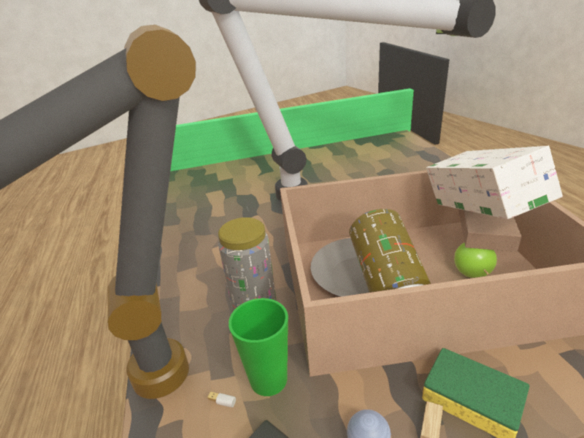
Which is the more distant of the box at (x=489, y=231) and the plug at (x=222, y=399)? Probably the box.
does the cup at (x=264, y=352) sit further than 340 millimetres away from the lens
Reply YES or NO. YES
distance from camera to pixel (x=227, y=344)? Roughly 565 millimetres from the viewpoint.
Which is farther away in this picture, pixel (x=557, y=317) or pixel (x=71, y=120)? Pixel (x=557, y=317), it's more distant.
